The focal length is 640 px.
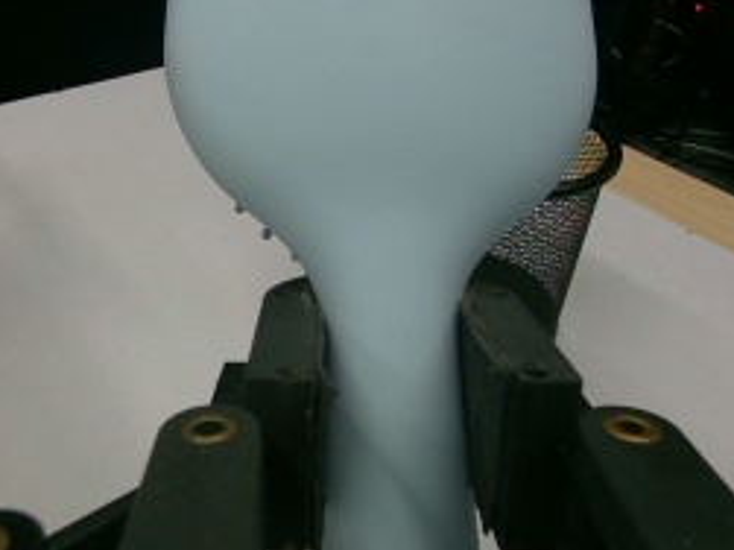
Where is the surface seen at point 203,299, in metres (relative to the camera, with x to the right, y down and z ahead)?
(-0.084, 0.013, 0.319)

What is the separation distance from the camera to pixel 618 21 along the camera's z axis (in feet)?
5.58

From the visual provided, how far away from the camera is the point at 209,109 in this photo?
0.279 ft

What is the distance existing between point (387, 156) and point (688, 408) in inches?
9.83

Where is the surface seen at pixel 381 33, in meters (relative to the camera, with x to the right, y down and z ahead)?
(0.002, -0.030, 0.079)

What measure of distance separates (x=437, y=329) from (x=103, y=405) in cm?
22.0

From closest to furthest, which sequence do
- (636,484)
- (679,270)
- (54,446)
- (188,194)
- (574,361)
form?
(636,484) < (54,446) < (574,361) < (679,270) < (188,194)

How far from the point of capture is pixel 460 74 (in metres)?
0.08

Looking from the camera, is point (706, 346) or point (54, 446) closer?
point (54, 446)

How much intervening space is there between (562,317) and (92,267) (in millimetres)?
247

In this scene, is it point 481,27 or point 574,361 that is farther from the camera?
point 574,361

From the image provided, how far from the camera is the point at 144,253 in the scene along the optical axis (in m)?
0.35

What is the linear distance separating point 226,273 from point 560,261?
17.0 cm

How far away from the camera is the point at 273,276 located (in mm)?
335

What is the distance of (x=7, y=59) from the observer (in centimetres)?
68.5

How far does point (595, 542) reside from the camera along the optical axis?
68 millimetres

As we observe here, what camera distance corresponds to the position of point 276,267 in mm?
342

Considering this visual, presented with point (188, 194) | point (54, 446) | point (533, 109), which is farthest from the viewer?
point (188, 194)

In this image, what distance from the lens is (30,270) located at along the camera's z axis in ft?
1.08

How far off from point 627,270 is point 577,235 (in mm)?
114

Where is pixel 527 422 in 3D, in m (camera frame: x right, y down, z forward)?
(0.018, 0.017, 0.073)

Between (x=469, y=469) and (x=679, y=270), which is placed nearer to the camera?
(x=469, y=469)

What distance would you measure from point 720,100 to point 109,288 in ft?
6.26
